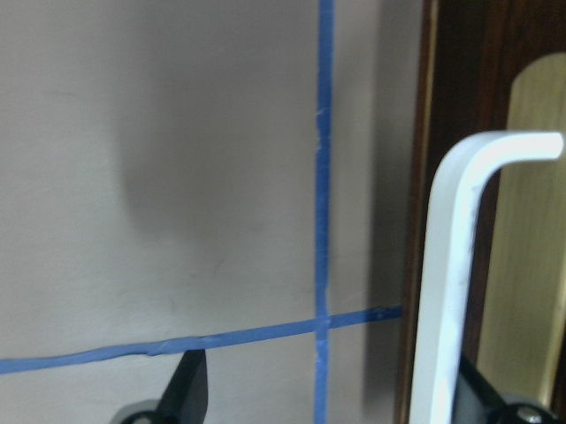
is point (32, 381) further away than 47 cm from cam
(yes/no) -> no
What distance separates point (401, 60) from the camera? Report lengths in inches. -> 10.3 in
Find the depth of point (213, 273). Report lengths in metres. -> 0.260 m
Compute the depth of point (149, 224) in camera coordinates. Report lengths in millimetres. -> 243 mm
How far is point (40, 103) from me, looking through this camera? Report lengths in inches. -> 8.4 in
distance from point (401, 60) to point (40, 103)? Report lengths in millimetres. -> 211 mm
